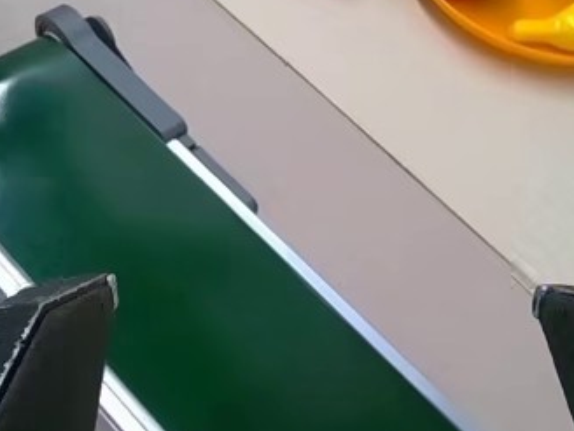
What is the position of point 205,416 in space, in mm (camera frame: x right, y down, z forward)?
(-27, 68, 230)

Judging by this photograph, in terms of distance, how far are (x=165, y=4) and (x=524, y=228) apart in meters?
0.253

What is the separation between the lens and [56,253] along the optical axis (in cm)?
25.4

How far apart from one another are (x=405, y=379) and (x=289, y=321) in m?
0.048

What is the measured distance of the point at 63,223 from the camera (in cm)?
26.1

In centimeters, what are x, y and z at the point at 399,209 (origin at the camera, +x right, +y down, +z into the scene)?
(6.2, -0.4, 37.9)

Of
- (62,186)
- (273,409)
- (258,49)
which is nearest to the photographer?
(273,409)

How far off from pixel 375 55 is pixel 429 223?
124 mm

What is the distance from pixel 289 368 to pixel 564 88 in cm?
30.4

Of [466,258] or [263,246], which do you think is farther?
[466,258]

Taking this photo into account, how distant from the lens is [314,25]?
44.4 centimetres

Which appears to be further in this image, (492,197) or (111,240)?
(492,197)

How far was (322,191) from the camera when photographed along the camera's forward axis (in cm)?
37.5

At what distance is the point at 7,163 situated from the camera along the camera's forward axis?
0.271 m

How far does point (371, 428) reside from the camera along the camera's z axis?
239 millimetres

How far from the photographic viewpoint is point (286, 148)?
1.273 ft

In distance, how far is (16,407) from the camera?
0.064 meters

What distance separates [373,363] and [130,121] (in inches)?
5.57

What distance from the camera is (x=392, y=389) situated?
0.816 feet

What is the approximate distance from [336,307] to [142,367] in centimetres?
7.6

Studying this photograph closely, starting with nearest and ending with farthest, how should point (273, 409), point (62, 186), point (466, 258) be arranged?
point (273, 409) < point (62, 186) < point (466, 258)

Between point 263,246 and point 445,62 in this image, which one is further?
point 445,62

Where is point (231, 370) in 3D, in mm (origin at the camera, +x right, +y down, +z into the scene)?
(-19, 54, 242)
